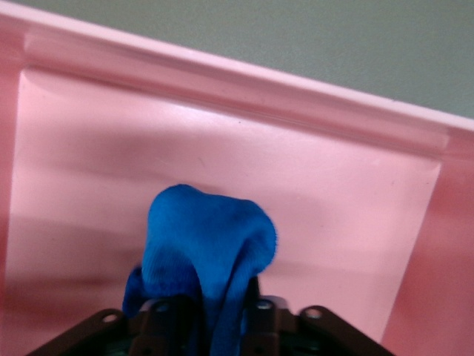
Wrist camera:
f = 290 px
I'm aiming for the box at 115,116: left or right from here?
left
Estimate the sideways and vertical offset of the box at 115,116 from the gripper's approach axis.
left: 67 mm, up: 97 mm
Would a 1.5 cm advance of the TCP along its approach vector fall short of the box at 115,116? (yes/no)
yes
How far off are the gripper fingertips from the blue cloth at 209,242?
38 mm
